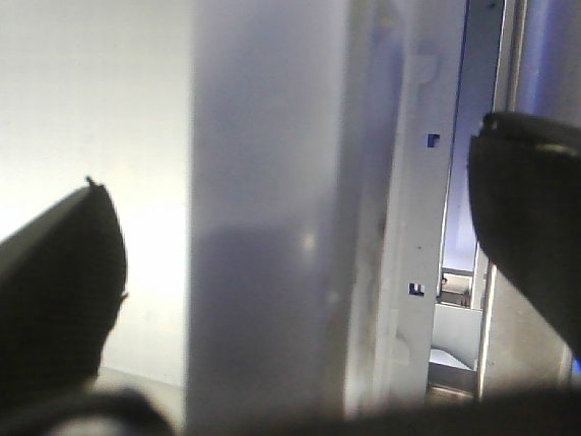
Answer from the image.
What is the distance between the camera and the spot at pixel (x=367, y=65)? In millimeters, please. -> About 73mm.
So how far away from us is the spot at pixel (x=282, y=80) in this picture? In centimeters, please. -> About 6.6cm.
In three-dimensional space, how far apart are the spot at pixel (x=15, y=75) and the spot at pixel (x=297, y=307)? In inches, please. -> About 11.1in.
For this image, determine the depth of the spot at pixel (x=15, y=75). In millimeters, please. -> About 284mm.
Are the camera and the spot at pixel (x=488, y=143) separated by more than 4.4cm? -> Yes.
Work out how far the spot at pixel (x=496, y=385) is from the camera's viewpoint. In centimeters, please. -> About 20.7cm.
